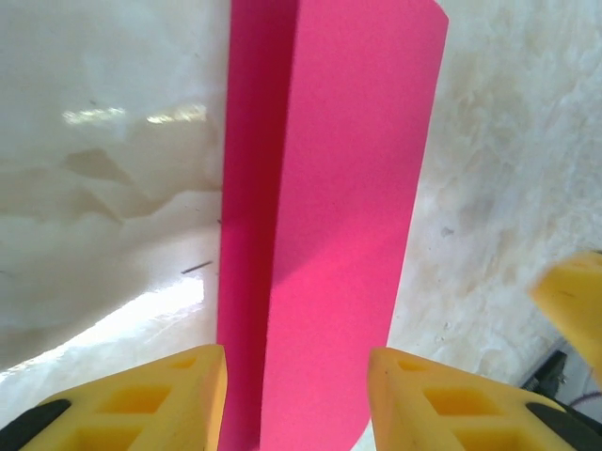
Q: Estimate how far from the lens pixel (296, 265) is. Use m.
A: Pixel (296, 265) sits about 0.126 metres away.
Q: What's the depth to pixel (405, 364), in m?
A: 0.080 metres or so.
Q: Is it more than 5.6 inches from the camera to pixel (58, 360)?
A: No.
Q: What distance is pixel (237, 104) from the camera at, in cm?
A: Somewhere near 10.9 centimetres.
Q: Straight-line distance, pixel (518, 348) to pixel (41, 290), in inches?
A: Looks like 15.2 inches.
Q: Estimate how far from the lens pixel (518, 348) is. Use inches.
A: The camera is 13.6 inches from pixel (518, 348).
